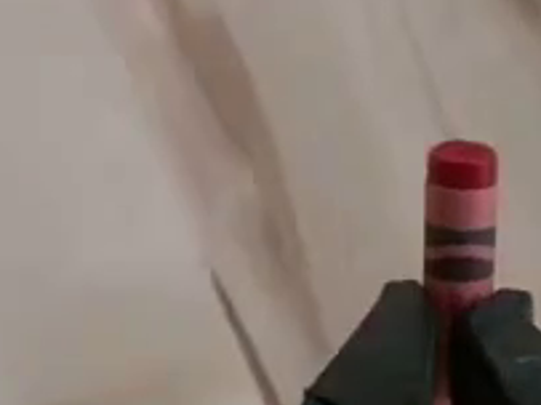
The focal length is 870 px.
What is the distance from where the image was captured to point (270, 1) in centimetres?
18.1

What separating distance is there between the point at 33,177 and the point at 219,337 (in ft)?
0.163

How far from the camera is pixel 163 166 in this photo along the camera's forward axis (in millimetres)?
180

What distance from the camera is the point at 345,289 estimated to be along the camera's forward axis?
177mm

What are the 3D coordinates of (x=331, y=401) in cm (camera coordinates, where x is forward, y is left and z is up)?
(7.4, -0.5, -1.7)

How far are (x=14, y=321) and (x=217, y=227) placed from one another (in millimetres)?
44

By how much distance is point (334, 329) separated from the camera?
177mm

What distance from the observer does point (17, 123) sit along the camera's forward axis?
182 millimetres

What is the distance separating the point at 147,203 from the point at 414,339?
0.333ft

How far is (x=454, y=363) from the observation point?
0.095 meters

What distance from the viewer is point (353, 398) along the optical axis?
0.075 meters

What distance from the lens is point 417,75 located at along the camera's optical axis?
0.179 meters

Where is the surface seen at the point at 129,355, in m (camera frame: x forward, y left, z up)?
(0.179, 0.027, -0.031)

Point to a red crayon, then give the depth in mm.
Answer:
[459,209], 99 mm
